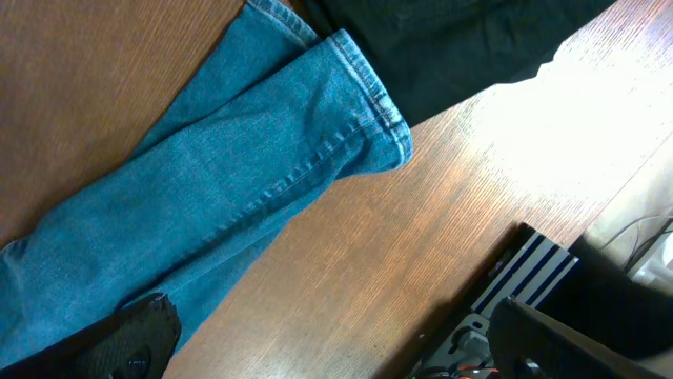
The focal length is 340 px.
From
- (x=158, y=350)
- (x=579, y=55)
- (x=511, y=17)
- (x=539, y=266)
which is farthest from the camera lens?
(x=539, y=266)

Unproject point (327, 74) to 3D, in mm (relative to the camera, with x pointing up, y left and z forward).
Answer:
(92, 5, 274)

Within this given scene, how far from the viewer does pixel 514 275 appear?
0.339 metres

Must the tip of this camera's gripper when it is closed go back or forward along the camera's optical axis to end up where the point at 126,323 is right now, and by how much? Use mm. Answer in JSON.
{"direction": "back", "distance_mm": 20}

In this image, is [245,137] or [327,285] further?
[327,285]

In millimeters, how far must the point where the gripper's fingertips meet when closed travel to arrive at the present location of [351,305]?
285

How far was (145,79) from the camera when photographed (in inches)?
11.65

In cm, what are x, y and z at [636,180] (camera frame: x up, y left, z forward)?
(0.8, -30.2, 33.7)

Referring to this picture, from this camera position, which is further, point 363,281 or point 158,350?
point 363,281

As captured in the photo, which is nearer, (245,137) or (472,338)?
(245,137)

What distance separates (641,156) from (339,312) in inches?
13.37

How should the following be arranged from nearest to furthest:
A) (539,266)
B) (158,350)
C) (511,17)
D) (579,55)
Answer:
(158,350), (511,17), (579,55), (539,266)

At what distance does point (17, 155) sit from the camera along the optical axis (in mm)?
311

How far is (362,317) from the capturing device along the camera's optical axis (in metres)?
0.369

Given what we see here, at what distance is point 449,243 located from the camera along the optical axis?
348 mm

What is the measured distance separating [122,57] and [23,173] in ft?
0.487

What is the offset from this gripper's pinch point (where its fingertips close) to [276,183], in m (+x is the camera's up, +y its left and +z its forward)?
(0.039, 0.051, 0.213)

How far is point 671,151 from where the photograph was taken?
330 millimetres

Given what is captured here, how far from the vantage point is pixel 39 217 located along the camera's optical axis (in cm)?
32.8

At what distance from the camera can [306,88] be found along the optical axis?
28.1 centimetres

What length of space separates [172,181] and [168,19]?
13.7 centimetres

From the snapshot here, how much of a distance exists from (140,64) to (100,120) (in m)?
0.064

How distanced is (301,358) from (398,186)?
22.2 centimetres

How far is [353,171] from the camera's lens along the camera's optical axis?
1.000ft

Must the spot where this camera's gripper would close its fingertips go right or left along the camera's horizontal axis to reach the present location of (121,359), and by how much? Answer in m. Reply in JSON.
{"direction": "left", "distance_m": 0.046}

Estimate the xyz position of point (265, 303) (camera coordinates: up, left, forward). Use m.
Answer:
(-0.122, 0.072, 0.361)

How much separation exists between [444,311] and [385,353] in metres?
0.082
